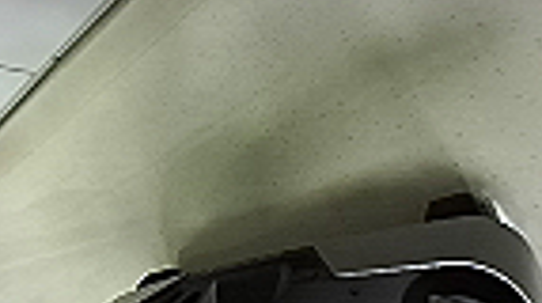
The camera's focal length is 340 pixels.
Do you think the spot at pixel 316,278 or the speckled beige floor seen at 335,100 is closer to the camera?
the spot at pixel 316,278

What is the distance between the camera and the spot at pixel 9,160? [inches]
44.3 inches

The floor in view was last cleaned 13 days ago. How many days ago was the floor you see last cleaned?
13 days ago

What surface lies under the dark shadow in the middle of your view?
Floor

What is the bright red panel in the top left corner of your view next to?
The panel is pale grey-white, not red; it's next to the floor.

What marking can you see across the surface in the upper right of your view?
It is scattered with small dark specks.

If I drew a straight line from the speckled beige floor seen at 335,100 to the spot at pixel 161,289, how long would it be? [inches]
16.9 inches

